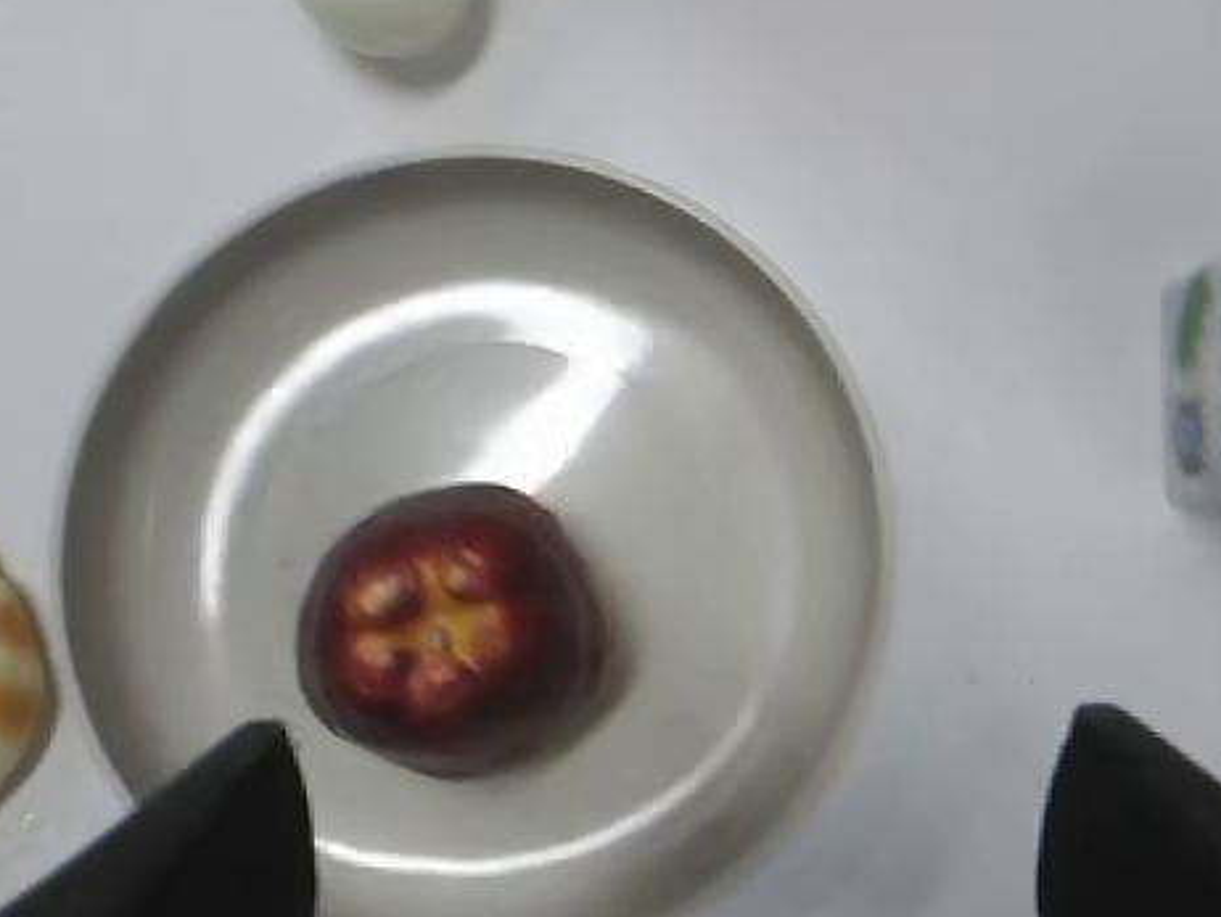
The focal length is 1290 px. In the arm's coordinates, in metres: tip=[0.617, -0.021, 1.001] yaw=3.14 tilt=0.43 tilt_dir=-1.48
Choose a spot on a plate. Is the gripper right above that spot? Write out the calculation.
Plate: at (762, 360)
Where the gripper would land: (710, 651)
Error right in the image ≈ 0.014 m
Error up in the image ≈ 0.073 m
Image right, in the arm's axes = (cos(yaw), sin(yaw)) = (cos(3.14), sin(3.14)) = (-1.000, 0.002)
Image up, in the arm's axes = (-sin(yaw), cos(yaw)) = (-0.002, -1.000)
Move = error right × image right + error up × image up = 0.014 × (-1.000, 0.002) + 0.073 × (-0.002, -1.000) = (-0.014, -0.073) m
New position = tip + move = (0.617, -0.021) + (-0.014, -0.073) = (0.603, -0.094) m
Distance to move = √((-0.014)² + (-0.073)²) = 0.074 m
Lined up (within 0.02 m)? 0.074 ≥ 0.02, so no
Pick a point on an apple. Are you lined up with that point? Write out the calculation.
Apple: at (447, 624)
Where the gripper would land: (710, 651)
Error right in the image ≈ -0.056 m
Error up in the image ≈ 0.010 m
Image right, in the arm's axes = (cos(yaw), sin(yaw)) = (cos(3.14), sin(3.14)) = (-1.000, 0.002)
Image up, in the arm's axes = (-sin(yaw), cos(yaw)) = (-0.002, -1.000)
Move = error right × image right + error up × image up = -0.056 × (-1.000, 0.002) + 0.010 × (-0.002, -1.000) = (0.056, -0.010) m
New position = tip + move = (0.617, -0.021) + (0.056, -0.010) = (0.673, -0.031) m
Distance to move = √(0.056² + (-0.010)²) = 0.057 m
Lined up (within 0.02 m)? 0.057 ≥ 0.02, so no
